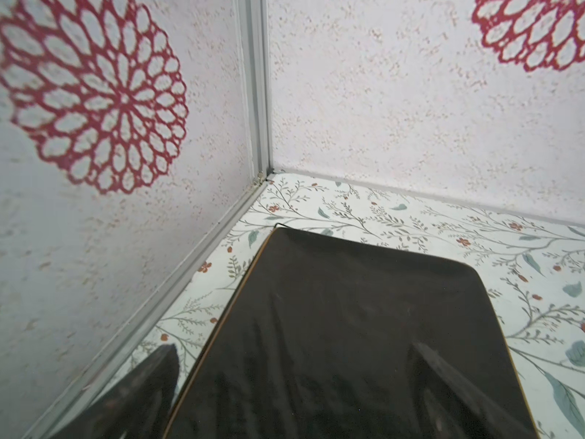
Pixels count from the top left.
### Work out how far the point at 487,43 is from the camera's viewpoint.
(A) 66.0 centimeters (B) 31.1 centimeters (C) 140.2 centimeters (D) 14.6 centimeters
(B)

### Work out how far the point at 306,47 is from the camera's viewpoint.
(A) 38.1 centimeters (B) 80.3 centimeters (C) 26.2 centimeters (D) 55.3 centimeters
(A)

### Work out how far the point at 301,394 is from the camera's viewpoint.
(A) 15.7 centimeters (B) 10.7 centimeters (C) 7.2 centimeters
(A)

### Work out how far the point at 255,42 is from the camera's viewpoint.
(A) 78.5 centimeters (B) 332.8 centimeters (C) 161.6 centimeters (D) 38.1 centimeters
(D)

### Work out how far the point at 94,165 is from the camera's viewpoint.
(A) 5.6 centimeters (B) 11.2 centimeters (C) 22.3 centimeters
(C)

